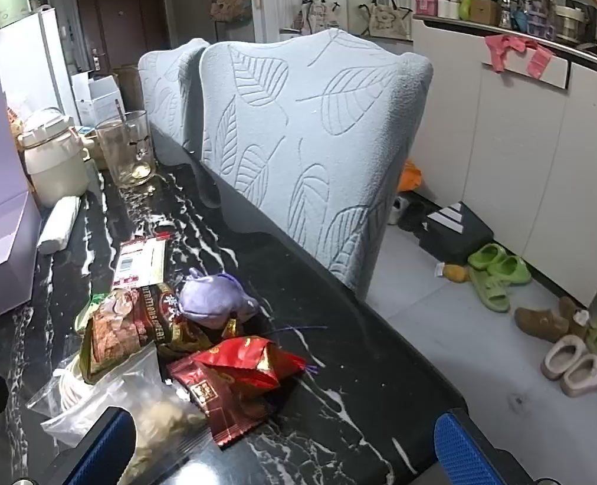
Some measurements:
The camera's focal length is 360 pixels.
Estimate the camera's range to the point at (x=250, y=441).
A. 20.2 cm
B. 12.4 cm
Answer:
A. 20.2 cm
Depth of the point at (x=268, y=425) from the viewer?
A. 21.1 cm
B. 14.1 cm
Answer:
A. 21.1 cm
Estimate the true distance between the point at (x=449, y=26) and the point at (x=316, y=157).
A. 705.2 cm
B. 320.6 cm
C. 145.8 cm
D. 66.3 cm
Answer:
C. 145.8 cm
